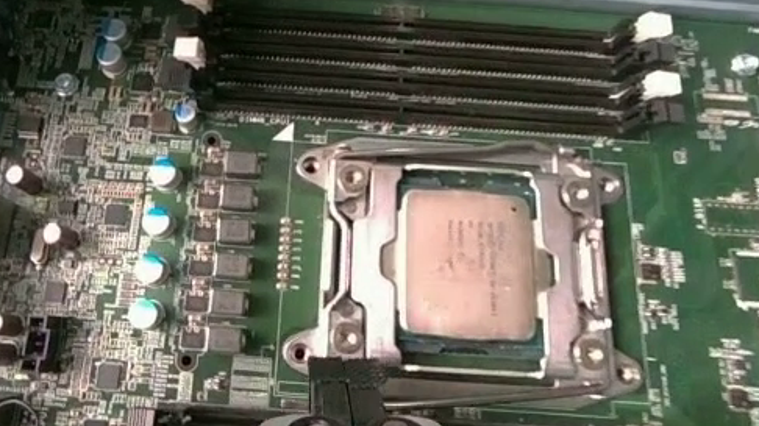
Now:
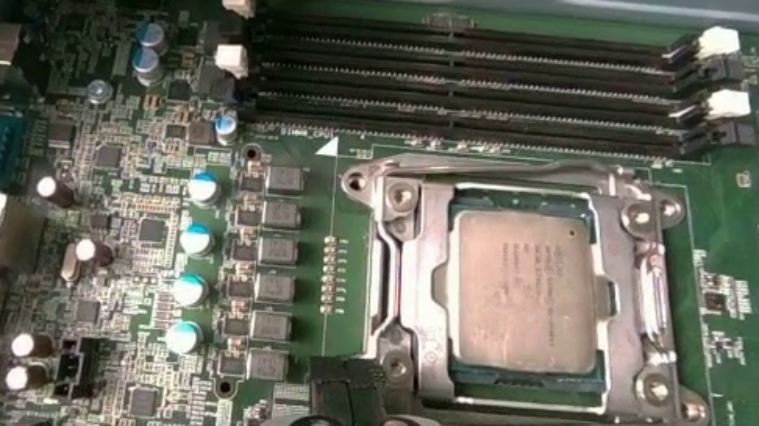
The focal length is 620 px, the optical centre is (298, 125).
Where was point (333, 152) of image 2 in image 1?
[289, 137]
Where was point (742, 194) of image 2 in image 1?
[678, 170]
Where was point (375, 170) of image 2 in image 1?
[329, 154]
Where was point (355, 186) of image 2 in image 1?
[310, 169]
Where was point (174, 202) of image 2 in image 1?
[137, 187]
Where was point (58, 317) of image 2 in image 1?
[28, 298]
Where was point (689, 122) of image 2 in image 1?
[626, 103]
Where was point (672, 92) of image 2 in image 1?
[612, 75]
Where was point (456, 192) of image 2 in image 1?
[405, 173]
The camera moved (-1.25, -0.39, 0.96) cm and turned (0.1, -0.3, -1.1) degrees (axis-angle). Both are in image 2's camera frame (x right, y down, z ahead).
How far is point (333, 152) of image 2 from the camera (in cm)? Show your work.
Match in image 1: (289, 137)
Lens distortion: small
Without the rotation = (289, 137) rotated by (-0.1, 0.3, 1.1) degrees = (292, 138)
Shift in x = 292 - 333 = -41 px
Pixels from centre = 292 - 298 = -6 px
Depth = (focal length * move right - pixels from centre * move ahead) / shift = (620 * (-1.25) - (-6) * 0.96) / (-41) = (-775 - (-5.76)) / (-41) = -769.24 / (-41) = 18.8 cm
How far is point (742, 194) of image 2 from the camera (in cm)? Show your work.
Match in image 1: (678, 170)
Lens distortion: small
Without the rotation = (678, 170) rotated by (-0.1, 0.3, 1.1) degrees = (682, 179)
Shift in x = 682 - 742 = -60 px
Pixels from centre = 682 - 298 = 384 px
Depth = (focal length * move right - pixels from centre * move ahead) / shift = (620 * (-1.25) - 384 * 0.96) / (-60) = (-775 - 368.64) / (-60) = -1143.64 / (-60) = 19.1 cm
